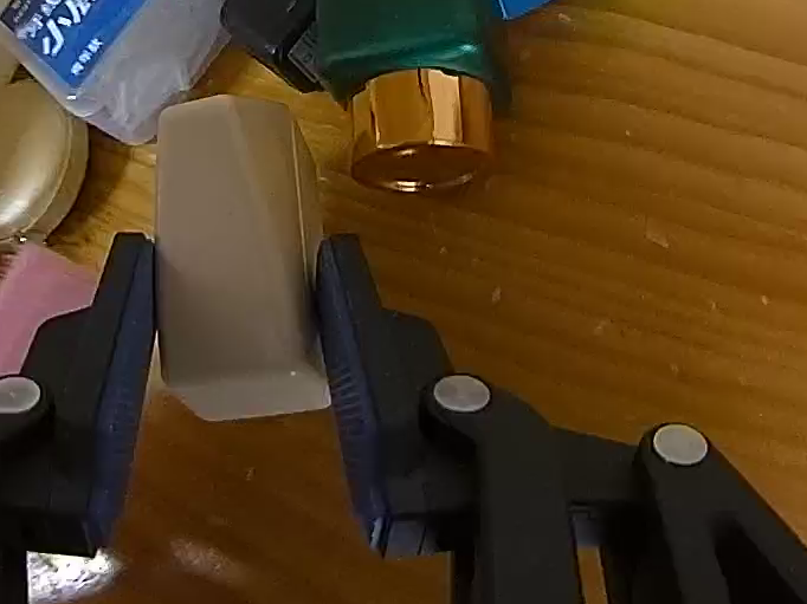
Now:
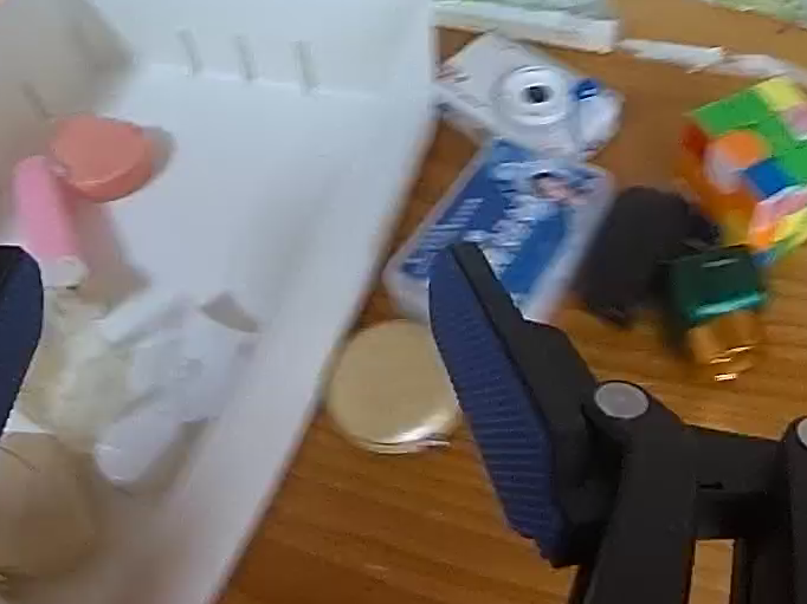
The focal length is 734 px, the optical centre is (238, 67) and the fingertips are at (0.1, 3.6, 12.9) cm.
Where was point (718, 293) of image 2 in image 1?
[378, 35]
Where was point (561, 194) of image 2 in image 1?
out of view
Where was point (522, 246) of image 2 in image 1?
out of view
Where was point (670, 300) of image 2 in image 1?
[316, 44]
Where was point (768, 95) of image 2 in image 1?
out of view
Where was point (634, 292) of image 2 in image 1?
[285, 29]
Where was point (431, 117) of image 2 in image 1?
out of view
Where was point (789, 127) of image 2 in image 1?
out of view
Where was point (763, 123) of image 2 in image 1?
out of view
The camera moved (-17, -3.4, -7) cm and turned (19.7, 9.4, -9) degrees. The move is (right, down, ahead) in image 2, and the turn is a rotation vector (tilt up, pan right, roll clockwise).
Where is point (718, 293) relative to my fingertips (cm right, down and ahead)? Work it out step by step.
Same point in image 1: (378, 35)
Lens distortion: too large to triangulate
Depth: about 20.8 cm
Right of the camera: about 16.8 cm
Down from the camera: about 7.9 cm
Offset = (right, down, depth) - fingertips = (16.8, 7.9, 20.8) - (0.1, 3.6, 12.9) = (16.7, 4.3, 7.9) cm
Between the fingers? no
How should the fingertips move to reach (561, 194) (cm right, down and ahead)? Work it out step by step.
Same point in image 1: out of view, so can't triangulate
Depth: about 26.8 cm
Right of the camera: about 12.8 cm
Down from the camera: about 5.0 cm
Offset = (right, down, depth) - fingertips = (12.8, 5.0, 26.8) - (0.1, 3.6, 12.9) = (12.7, 1.4, 13.9) cm
Between the fingers? no
